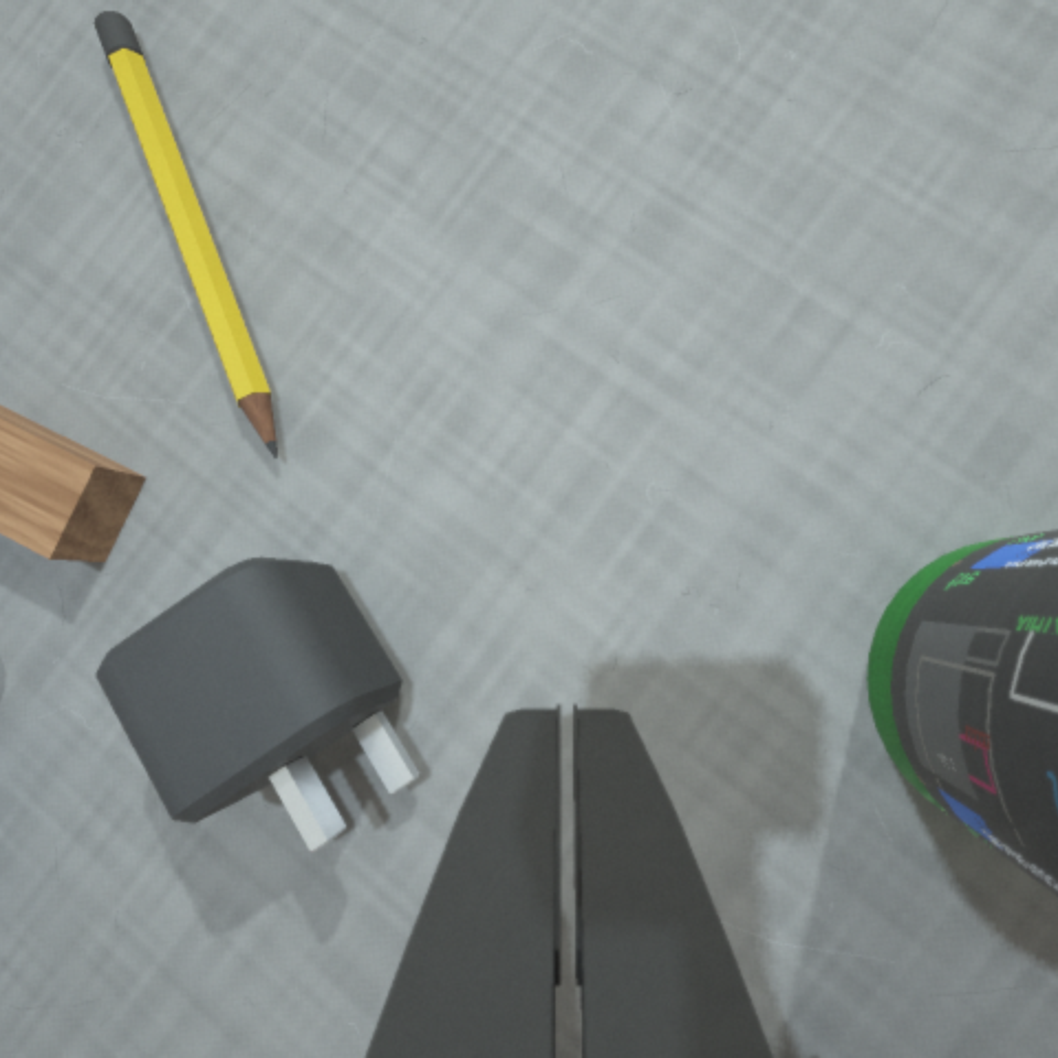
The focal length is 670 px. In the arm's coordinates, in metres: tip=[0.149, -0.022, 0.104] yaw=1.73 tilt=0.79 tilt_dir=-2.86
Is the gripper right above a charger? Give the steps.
Charger: pixel (256, 693)
Spot straight below the gripper: (591, 685)
Offset right in the image ≈ -0.058 m
Offset up in the image ≈ 0.002 m
Image right, in the arm's axes = (cos(yaw), sin(yaw)) = (cos(1.73), sin(1.73)) = (-0.159, 0.987)
Image up, in the arm's axes = (-sin(yaw), cos(yaw)) = (-0.987, -0.159)
Move = offset right × image right + offset up × image up = -0.058 × (-0.159, 0.987) + 0.002 × (-0.987, -0.159) = (0.007, -0.058) m
New position = tip + move = (0.149, -0.022) + (0.007, -0.058) = (0.156, -0.080) m
Distance to move = √(0.007² + (-0.058)²) = 0.058 m
Lined up (within 0.02 m)? 0.058 ≥ 0.02, so no
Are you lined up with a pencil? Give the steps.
Pencil: pixel (188, 223)
Spot straight below the gripper: (591, 685)
Offset right in the image ≈ -0.100 m
Offset up in the image ≈ 0.114 m
Image right, in the arm's axes = (cos(yaw), sin(yaw)) = (cos(1.73), sin(1.73)) = (-0.159, 0.987)
Image up, in the arm's axes = (-sin(yaw), cos(yaw)) = (-0.987, -0.159)
Move = offset right × image right + offset up × image up = -0.100 × (-0.159, 0.987) + 0.114 × (-0.987, -0.159) = (-0.097, -0.117) m
New position = tip + move = (0.149, -0.022) + (-0.097, -0.117) = (0.052, -0.139) m
Distance to move = √((-0.097)² + (-0.117)²) = 0.152 m
Lined up (within 0.02 m)? 0.152 ≥ 0.02, so no
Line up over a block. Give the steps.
Block: pixel (18, 477)
Spot straight below the gripper: (591, 685)
Offset right in the image ≈ -0.135 m
Offset up in the image ≈ 0.049 m
Image right, in the arm's axes = (cos(yaw), sin(yaw)) = (cos(1.73), sin(1.73)) = (-0.159, 0.987)
Image up, in the arm's axes = (-sin(yaw), cos(yaw)) = (-0.987, -0.159)
Move = offset right × image right + offset up × image up = -0.135 × (-0.159, 0.987) + 0.049 × (-0.987, -0.159) = (-0.027, -0.141) m
New position = tip + move = (0.149, -0.022) + (-0.027, -0.141) = (0.122, -0.163) m
Distance to move = √((-0.027)² + (-0.141)²) = 0.144 m
Lined up already (within 0.02 m)? 0.144 ≥ 0.02, so no
